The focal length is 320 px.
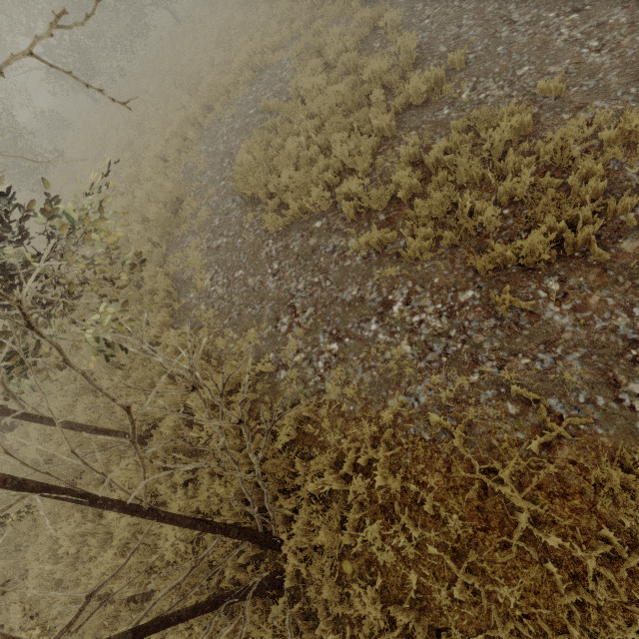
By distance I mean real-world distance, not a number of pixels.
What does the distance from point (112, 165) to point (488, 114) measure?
16.2m

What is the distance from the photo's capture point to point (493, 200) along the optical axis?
526 cm

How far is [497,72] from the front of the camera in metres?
6.48

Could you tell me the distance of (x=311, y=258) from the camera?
6.64m

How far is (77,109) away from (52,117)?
4.04m

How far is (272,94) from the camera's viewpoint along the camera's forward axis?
1102 centimetres

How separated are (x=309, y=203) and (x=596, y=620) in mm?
7438

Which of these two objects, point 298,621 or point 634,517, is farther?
point 298,621

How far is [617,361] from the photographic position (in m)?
3.63

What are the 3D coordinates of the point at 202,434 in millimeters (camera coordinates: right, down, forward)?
(-1956, 1923, 5328)

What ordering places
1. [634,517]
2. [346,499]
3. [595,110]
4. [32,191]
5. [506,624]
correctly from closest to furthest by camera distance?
[634,517]
[506,624]
[346,499]
[595,110]
[32,191]

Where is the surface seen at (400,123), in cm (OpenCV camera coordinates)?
(183, -442, 719)

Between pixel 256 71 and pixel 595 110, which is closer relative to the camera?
pixel 595 110

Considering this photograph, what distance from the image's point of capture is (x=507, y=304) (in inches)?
167

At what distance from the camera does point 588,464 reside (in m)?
3.37

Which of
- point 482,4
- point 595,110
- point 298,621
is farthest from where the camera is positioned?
point 482,4

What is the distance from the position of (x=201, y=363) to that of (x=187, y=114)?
1171 cm

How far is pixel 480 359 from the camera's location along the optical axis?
14.1 feet

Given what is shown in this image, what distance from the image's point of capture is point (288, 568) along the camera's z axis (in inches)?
149

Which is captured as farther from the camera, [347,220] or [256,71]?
[256,71]

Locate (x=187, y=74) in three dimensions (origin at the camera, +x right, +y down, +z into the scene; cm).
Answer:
(-611, -1132, 1475)

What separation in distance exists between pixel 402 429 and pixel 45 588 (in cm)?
699

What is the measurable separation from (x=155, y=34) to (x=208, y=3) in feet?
21.6
